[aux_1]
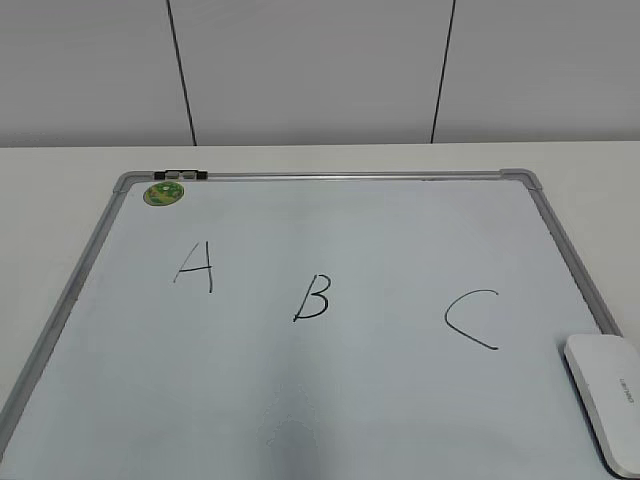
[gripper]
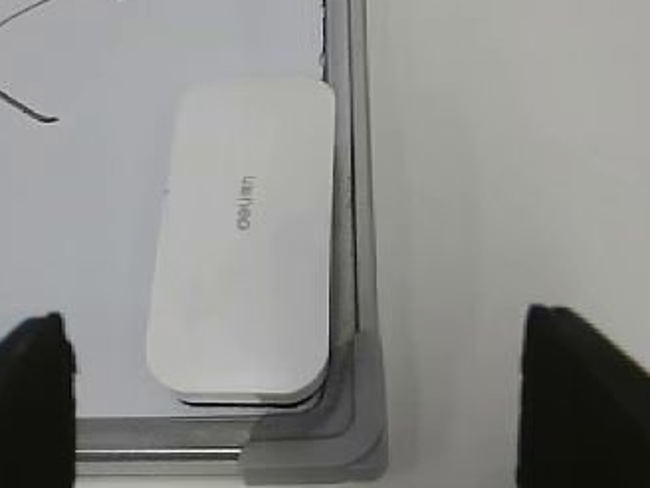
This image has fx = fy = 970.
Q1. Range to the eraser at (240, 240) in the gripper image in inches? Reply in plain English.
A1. The depth of the eraser at (240, 240) in the gripper image is 14 in.

